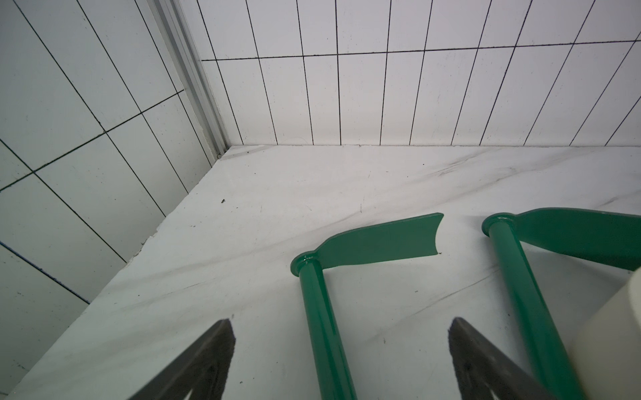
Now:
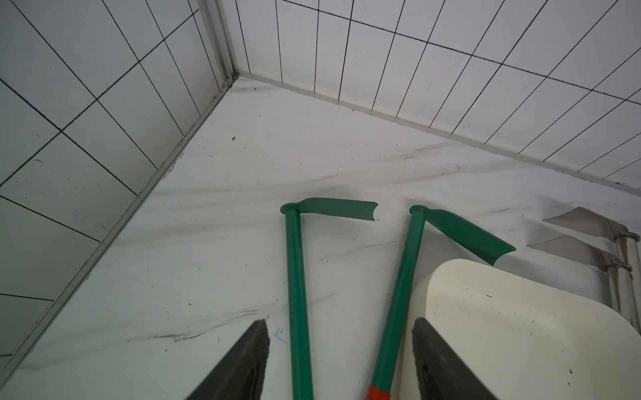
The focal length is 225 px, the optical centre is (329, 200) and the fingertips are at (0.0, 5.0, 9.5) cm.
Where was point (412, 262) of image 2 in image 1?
[535, 300]
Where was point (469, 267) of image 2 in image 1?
out of view
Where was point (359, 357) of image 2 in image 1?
out of view
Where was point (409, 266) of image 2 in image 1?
[535, 307]
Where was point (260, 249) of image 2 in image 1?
[267, 346]
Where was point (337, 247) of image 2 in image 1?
[393, 311]
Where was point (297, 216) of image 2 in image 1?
[317, 272]
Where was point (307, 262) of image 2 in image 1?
[350, 347]
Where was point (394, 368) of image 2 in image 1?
out of view
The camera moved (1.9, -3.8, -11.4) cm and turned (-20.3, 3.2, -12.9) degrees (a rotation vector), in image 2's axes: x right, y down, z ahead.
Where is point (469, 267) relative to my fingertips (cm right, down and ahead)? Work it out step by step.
In image 1: out of view, so can't triangulate
Depth ≈ 26.5 cm
Right of the camera ≈ 16.4 cm
Down from the camera ≈ 7.4 cm
From the fingertips = (right, down, depth) - fingertips = (16.4, 7.4, 26.5) - (0.0, 5.0, 9.5) = (16.4, 2.4, 17.0) cm
Is that point where the fingertips would close? no
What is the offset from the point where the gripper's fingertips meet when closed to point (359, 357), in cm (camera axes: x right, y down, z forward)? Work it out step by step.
In image 1: out of view, so can't triangulate
Depth ≈ 26.9 cm
Right of the camera ≈ 3.5 cm
Down from the camera ≈ 17.5 cm
From the fingertips = (right, down, depth) - fingertips = (3.5, 17.5, 26.9) - (0.0, 5.0, 9.5) = (3.5, 12.5, 17.4) cm
Is that point where the fingertips would close? no
